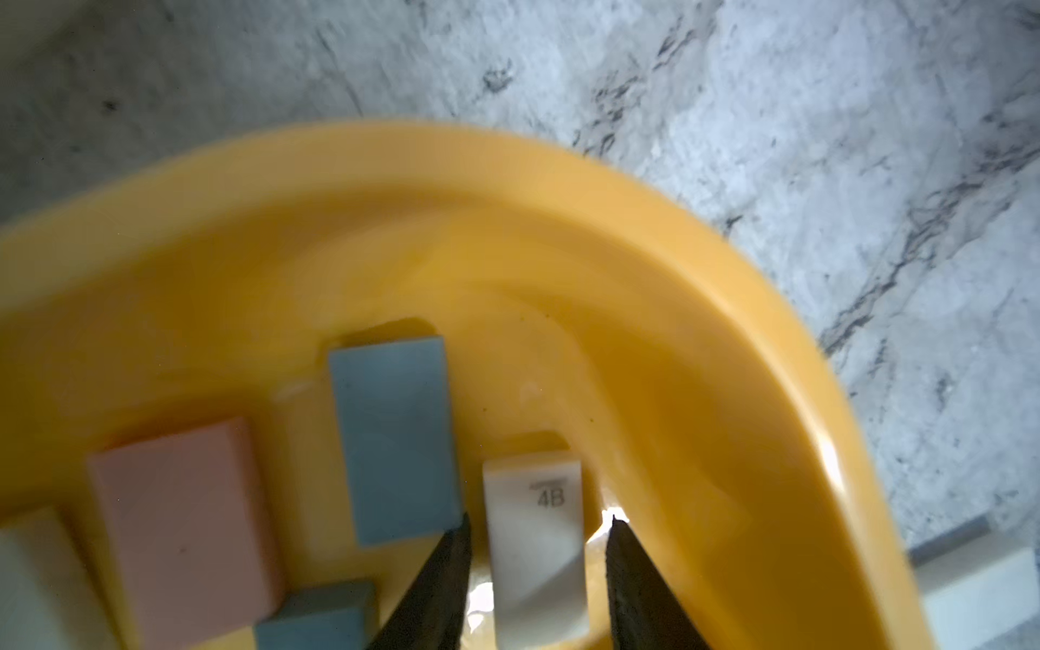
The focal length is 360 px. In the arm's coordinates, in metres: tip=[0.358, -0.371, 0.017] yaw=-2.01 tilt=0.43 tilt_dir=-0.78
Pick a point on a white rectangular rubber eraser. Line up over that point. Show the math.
White rectangular rubber eraser: at (535, 557)
Spot straight below the gripper: (532, 537)
Offset right in the picture ≈ -0.002 m
Offset up in the picture ≈ 0.004 m
Picture right, in the arm's axes = (cos(yaw), sin(yaw)) = (cos(-2.01), sin(-2.01)) = (-0.425, -0.905)
Picture up, in the arm's axes = (-sin(yaw), cos(yaw)) = (0.905, -0.425)
Move = offset right × picture right + offset up × picture up = -0.002 × (-0.425, -0.905) + 0.004 × (0.905, -0.425) = (0.004, 0.000) m
New position = tip + move = (0.358, -0.371) + (0.004, 0.000) = (0.362, -0.371) m
Length of the move = √(0.004² + 0.000²) = 0.004 m
Already lined up (within 0.02 m)? 0.004 < 0.02, so yes
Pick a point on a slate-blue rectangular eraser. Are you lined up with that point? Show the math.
Slate-blue rectangular eraser: at (392, 439)
Spot straight below the gripper: (532, 537)
Offset right in the picture ≈ -0.031 m
Offset up in the picture ≈ 0.029 m
Picture right, in the arm's axes = (cos(yaw), sin(yaw)) = (cos(-2.01), sin(-2.01)) = (-0.425, -0.905)
Picture up, in the arm's axes = (-sin(yaw), cos(yaw)) = (0.905, -0.425)
Move = offset right × picture right + offset up × picture up = -0.031 × (-0.425, -0.905) + 0.029 × (0.905, -0.425) = (0.039, 0.016) m
New position = tip + move = (0.358, -0.371) + (0.039, 0.016) = (0.397, -0.355) m
Length of the move = √(0.039² + 0.016²) = 0.042 m
Lined up (within 0.02 m)? 0.042 ≥ 0.02, so no
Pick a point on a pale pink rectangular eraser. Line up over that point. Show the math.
Pale pink rectangular eraser: at (181, 535)
Spot straight below the gripper: (532, 537)
Offset right in the picture ≈ -0.073 m
Offset up in the picture ≈ 0.013 m
Picture right, in the arm's axes = (cos(yaw), sin(yaw)) = (cos(-2.01), sin(-2.01)) = (-0.425, -0.905)
Picture up, in the arm's axes = (-sin(yaw), cos(yaw)) = (0.905, -0.425)
Move = offset right × picture right + offset up × picture up = -0.073 × (-0.425, -0.905) + 0.013 × (0.905, -0.425) = (0.043, 0.061) m
New position = tip + move = (0.358, -0.371) + (0.043, 0.061) = (0.401, -0.310) m
Length of the move = √(0.043² + 0.061²) = 0.075 m
Already lined up (within 0.02 m)? 0.075 ≥ 0.02, so no
